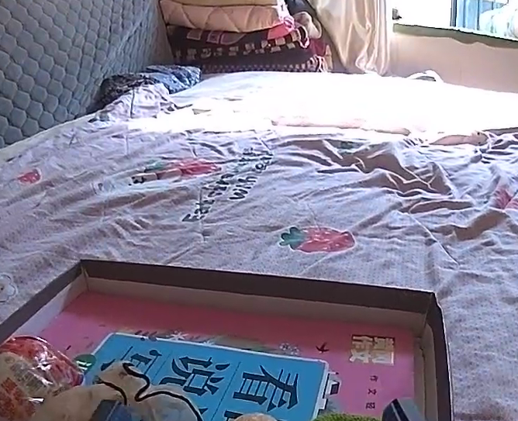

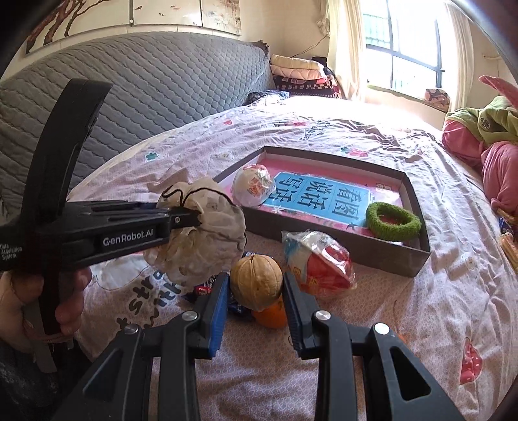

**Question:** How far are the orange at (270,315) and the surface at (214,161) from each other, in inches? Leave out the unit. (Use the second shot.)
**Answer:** 13.8

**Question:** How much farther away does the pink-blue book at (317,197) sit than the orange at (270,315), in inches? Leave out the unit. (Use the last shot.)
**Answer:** 5.4

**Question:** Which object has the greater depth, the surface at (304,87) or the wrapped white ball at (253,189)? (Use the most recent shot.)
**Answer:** surface at (304,87)

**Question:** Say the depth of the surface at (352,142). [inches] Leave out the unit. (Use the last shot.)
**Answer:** 18.9

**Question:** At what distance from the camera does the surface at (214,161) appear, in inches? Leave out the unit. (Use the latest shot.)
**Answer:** 16.0

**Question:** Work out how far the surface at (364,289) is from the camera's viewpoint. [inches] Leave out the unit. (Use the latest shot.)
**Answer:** 6.6

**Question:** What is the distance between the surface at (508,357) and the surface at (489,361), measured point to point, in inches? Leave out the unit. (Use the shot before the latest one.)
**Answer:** 0.7

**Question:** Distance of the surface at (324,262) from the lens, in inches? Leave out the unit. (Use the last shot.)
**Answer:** 5.5

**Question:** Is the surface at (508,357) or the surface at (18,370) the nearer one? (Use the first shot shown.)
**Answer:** surface at (18,370)

